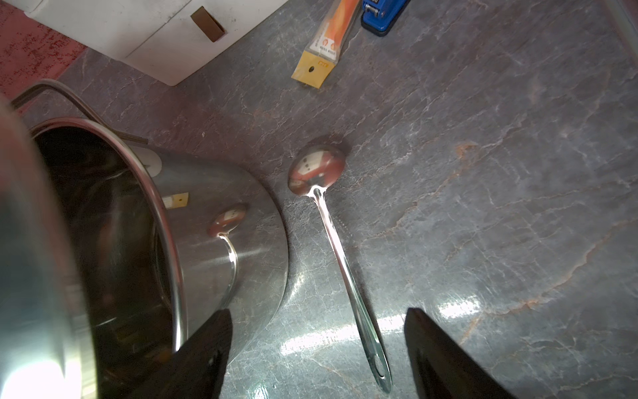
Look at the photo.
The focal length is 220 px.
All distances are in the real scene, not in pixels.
1. Judging from the image, how far is the point at <476, 280> from the point at <525, 194>? Round it.
9 centimetres
2. Check whether the distance from the camera to the point at <277, 320> is below 14 centimetres. True or false?
false
3. How far is the point at <525, 194> from me, looking through this camera? Round it.
21 centimetres
4. What is the direct line distance between the point at <277, 320> and the point at <296, 50>? Round it.
33 centimetres
